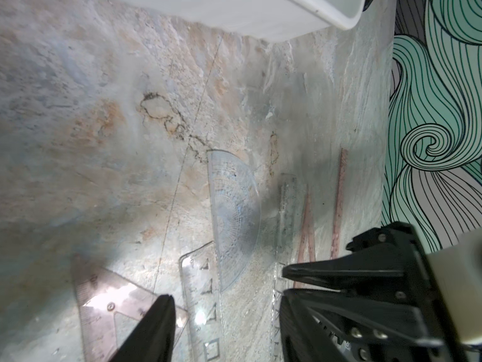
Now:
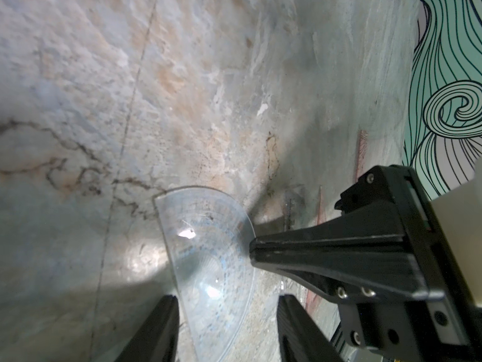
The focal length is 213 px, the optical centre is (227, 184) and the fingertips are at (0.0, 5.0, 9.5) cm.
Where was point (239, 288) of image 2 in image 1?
[247, 234]
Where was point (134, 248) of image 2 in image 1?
[193, 178]
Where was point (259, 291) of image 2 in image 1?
[260, 245]
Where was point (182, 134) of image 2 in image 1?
[224, 119]
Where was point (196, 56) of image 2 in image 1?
[234, 77]
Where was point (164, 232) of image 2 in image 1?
[209, 174]
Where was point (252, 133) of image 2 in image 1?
[261, 129]
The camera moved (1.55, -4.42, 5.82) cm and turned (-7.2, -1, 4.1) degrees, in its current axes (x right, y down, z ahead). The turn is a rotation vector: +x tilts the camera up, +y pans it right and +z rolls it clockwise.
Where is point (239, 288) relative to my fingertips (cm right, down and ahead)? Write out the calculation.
In image 1: (247, 234)
Lens distortion: small
With the camera's turn undone = (247, 234) rotated by (7.2, 1, -4.1) degrees = (253, 205)
Shift in y = 205 - 288 = -83 px
Pixels from centre = 205 - 184 = 21 px
Depth = (focal length * move down - pixels from centre * move ahead) / shift = (213 * (-4.42) - 21 * 5.82) / (-83) = (-941.46 - 122.22) / (-83) = -1063.68 / (-83) = 12.8 cm
Right of the camera: about 0.7 cm
Down from the camera: about 5.8 cm
From the fingertips = (right, down, depth) - fingertips = (0.7, 5.8, 12.8) - (0.0, 5.0, 9.5) = (0.7, 0.8, 3.3) cm
Between the fingers? no
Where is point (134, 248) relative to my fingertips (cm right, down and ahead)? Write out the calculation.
In image 1: (193, 178)
Lens distortion: small
With the camera's turn undone = (193, 178) rotated by (7.2, 1, -4.1) degrees = (195, 153)
Shift in y = 153 - 248 = -95 px
Pixels from centre = 153 - 184 = -31 px
Depth = (focal length * move down - pixels from centre * move ahead) / shift = (213 * (-4.42) - (-31) * 5.82) / (-95) = (-941.46 - (-180.42)) / (-95) = -761.04 / (-95) = 8.0 cm
Right of the camera = (x - centre x) * depth / focal length = (134 - 227) * 8.0 / 213 = -3.5 cm
Down from the camera = (y - centre y) * depth / focal length = (248 - 184) * 8.0 / 213 = 2.4 cm
From the fingertips = (right, down, depth) - fingertips = (-3.5, 2.4, 8.0) - (0.0, 5.0, 9.5) = (-3.5, -2.6, -1.5) cm
Between the fingers? no
